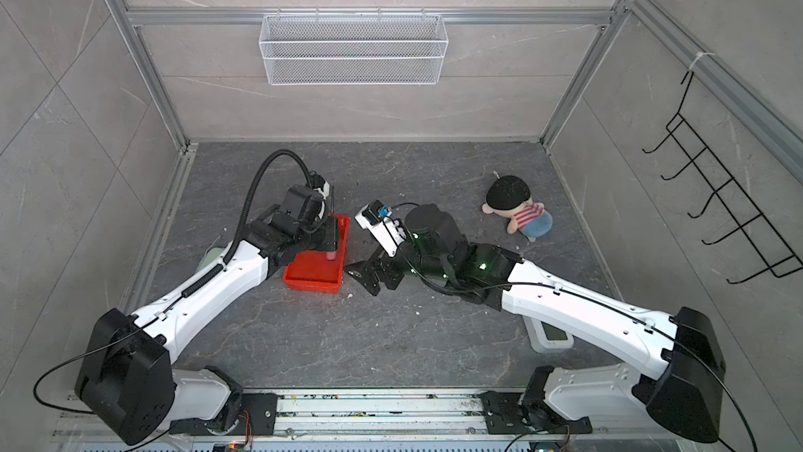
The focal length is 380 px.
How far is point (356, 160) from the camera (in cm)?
119.0
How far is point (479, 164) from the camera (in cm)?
118.2
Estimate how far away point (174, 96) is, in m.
1.181
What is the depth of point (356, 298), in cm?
90.0
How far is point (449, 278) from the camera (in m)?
0.558
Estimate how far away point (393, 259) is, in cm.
64.7
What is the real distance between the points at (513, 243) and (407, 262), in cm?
50.4
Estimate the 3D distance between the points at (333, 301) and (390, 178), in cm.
40.5
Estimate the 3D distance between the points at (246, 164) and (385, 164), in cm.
42.7
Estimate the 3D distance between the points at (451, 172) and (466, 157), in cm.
8.1
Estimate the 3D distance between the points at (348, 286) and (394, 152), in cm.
46.6
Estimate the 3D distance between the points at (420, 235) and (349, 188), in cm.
56.5
